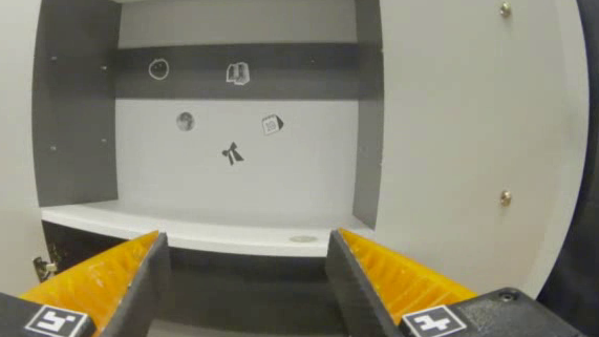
From where this photo was taken, how far away is point (x=178, y=167), in centimetres? Tell me briefly. Answer: 30.1cm, roughly.
What's the z-distance of the bare shoe cabinet at pixel (x=221, y=36) from the camera, in centimetres? Answer in a sentence. Answer: The bare shoe cabinet at pixel (x=221, y=36) sits about 27.4cm away.
How far would I have to move to get from point (x=209, y=47) to the bare shoe cabinet at pixel (x=221, y=36) in a straight line, in centimetres? Answer in a sentence. Answer: I get 1.7cm.
What's the depth of point (x=48, y=95) in this frame, in centimetres? Tell me briefly. Answer: Estimated at 21.0cm.
How far does point (x=323, y=24) lie from the point of view of this shot, in centimetres? Tell me briefly. Answer: Looks like 27.0cm.
For the log: distance between point (x=291, y=78) and point (x=170, y=95), in centimetres? Answer in a sentence. Answer: They're about 11.4cm apart.
